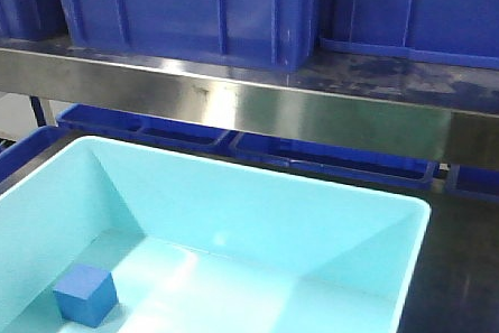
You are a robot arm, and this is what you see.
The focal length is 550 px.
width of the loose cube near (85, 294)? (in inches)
~2.0 inches

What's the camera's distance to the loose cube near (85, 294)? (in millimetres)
~436 millimetres

